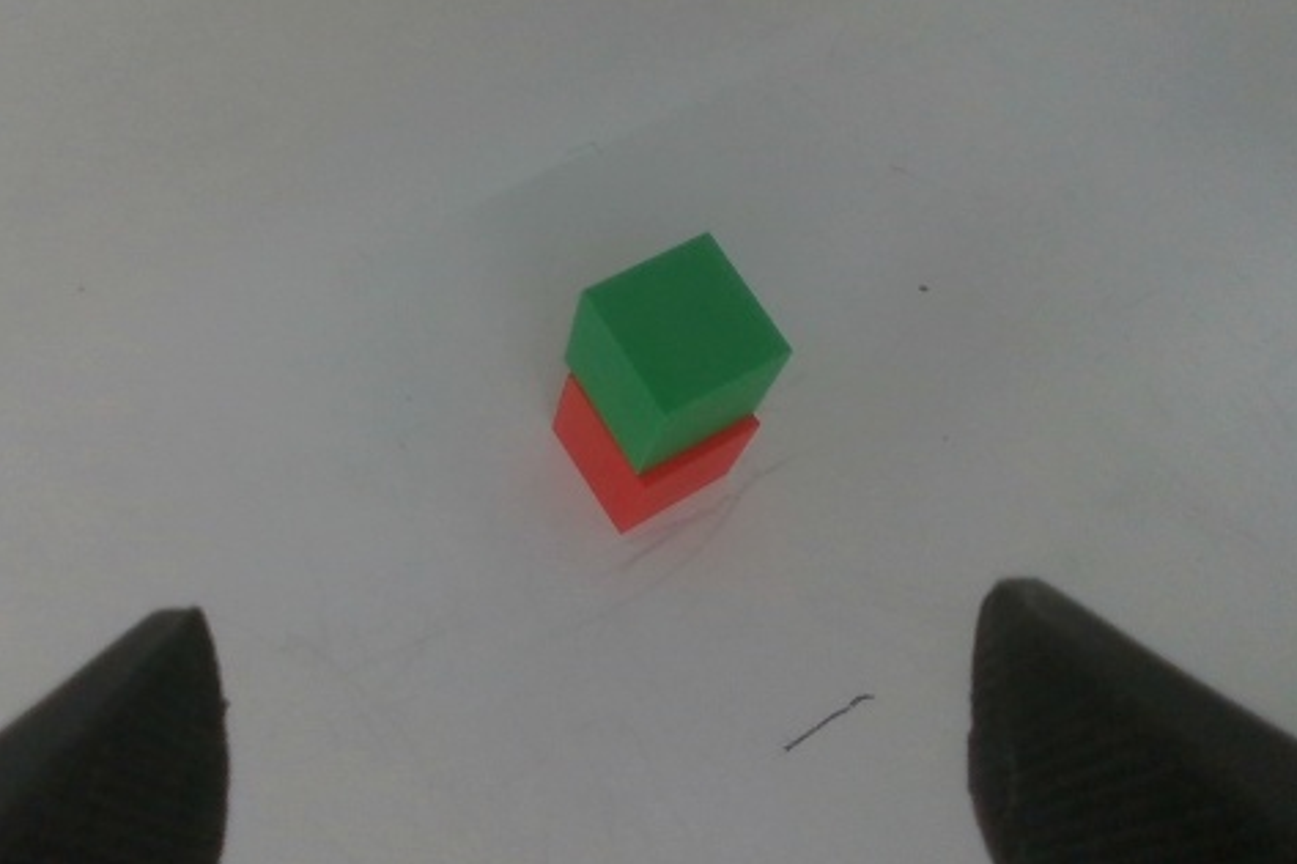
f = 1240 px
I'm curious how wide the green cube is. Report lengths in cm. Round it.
6 cm
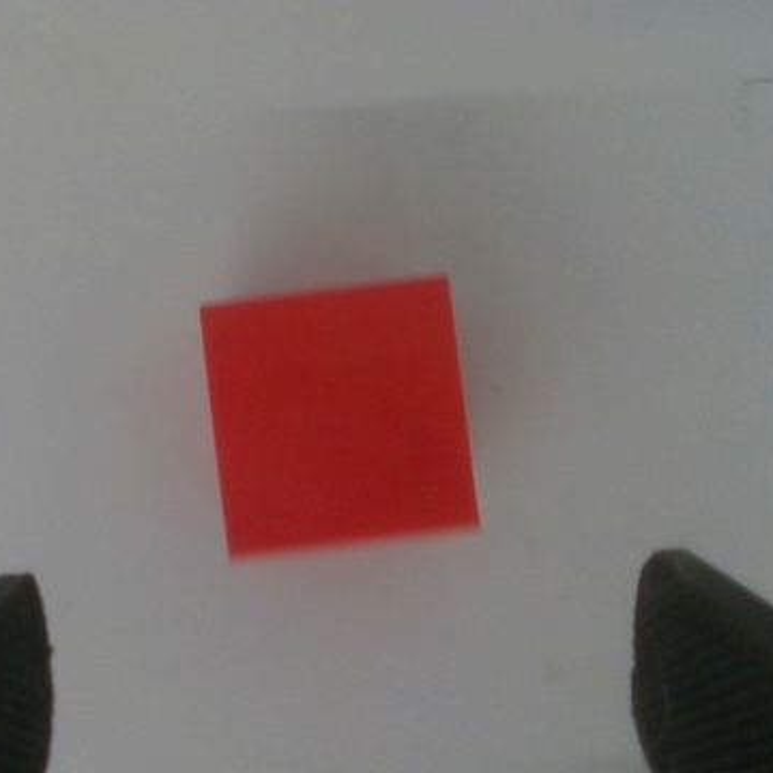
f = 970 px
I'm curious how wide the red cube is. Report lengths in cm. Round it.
5 cm
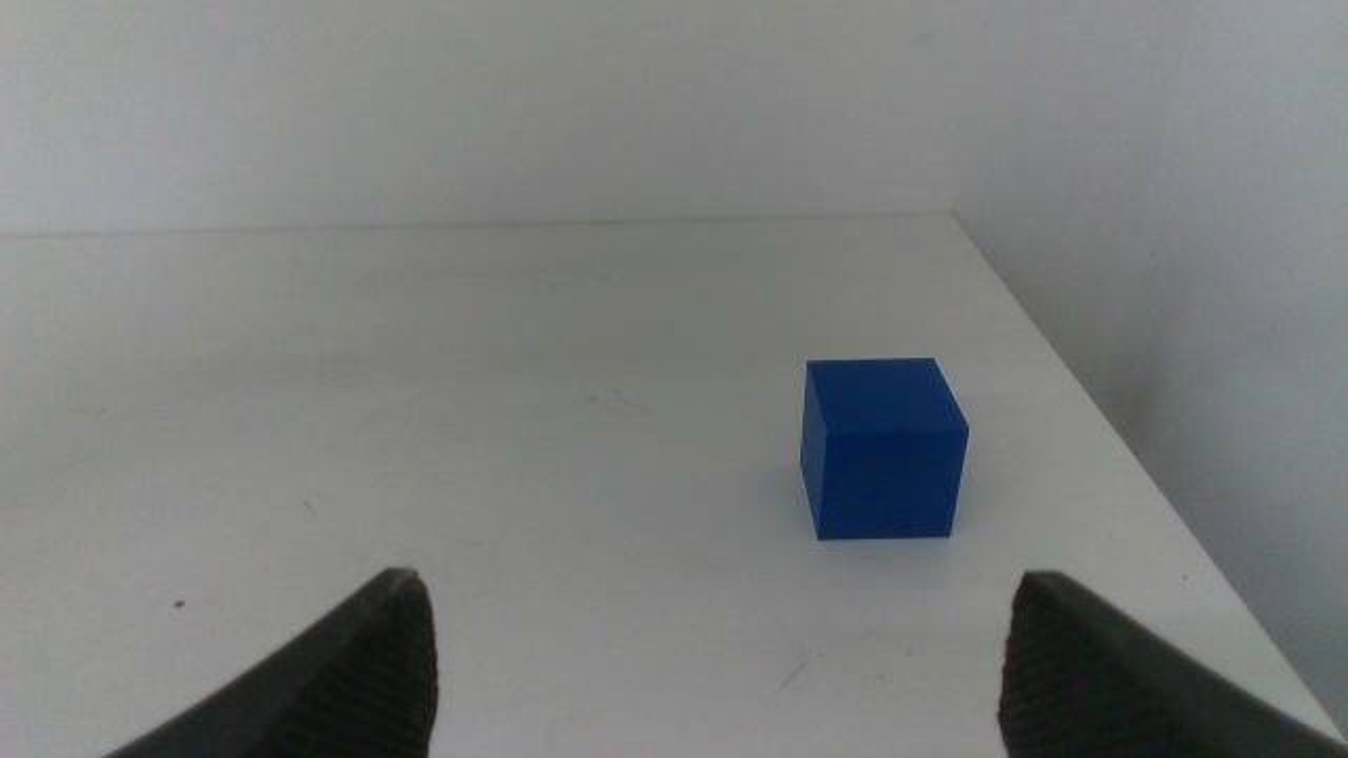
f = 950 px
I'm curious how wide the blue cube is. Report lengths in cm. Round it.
6 cm
